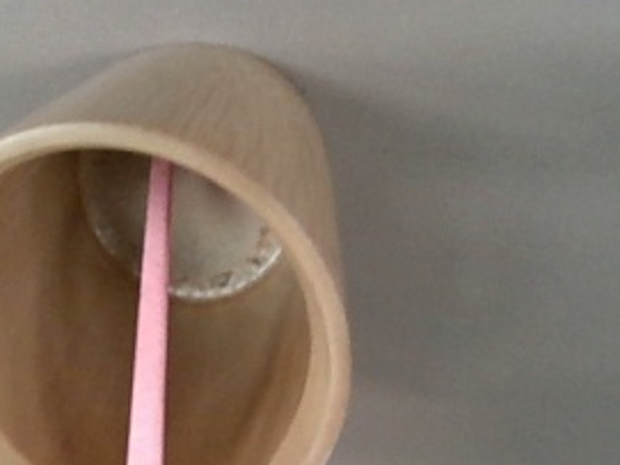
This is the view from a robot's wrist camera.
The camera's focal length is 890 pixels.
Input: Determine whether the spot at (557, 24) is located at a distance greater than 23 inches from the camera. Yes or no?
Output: No.
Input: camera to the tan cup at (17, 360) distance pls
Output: ~7.1 inches.
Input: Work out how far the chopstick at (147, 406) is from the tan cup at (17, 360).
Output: ~1.3 inches.
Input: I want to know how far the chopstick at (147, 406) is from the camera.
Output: ~6.6 inches.
